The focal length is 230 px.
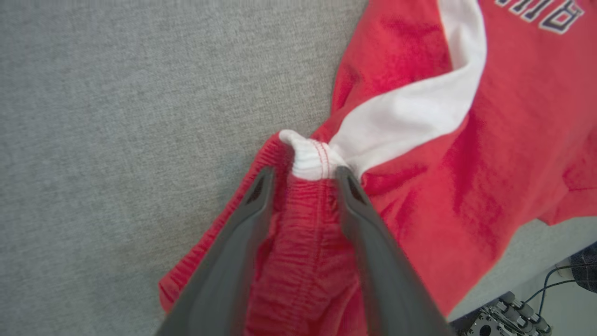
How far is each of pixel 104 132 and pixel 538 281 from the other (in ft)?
1.075

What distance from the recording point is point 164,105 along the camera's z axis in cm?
10.6

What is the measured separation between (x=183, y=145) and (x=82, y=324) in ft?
0.346

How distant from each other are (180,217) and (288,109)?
0.247 ft

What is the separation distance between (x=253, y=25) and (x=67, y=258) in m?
0.144

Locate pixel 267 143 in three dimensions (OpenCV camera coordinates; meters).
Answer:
(-0.015, -0.008, 0.111)

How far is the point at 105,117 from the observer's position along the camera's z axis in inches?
4.03

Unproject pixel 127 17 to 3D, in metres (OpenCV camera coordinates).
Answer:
(-0.080, -0.067, 0.103)

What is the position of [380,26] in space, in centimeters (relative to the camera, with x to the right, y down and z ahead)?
(4.0, -6.5, 10.9)

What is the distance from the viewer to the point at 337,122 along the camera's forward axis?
106 mm

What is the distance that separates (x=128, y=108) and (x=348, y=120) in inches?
3.99

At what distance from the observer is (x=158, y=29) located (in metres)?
0.105

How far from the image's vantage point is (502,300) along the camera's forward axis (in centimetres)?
17.8

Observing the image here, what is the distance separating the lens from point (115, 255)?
10.6 centimetres

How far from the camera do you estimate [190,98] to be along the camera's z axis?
0.354ft

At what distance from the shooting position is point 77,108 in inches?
3.96

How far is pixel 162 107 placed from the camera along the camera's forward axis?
0.348ft

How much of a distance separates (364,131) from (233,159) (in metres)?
0.063
